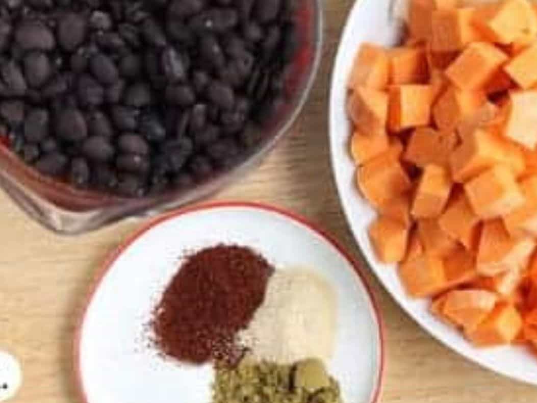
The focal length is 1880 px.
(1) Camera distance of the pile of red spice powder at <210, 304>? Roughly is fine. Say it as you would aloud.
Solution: twenty-seven inches
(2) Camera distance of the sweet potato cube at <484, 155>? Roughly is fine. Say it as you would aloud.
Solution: twenty-four inches
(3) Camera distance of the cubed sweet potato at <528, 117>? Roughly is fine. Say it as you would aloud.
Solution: twenty-four inches
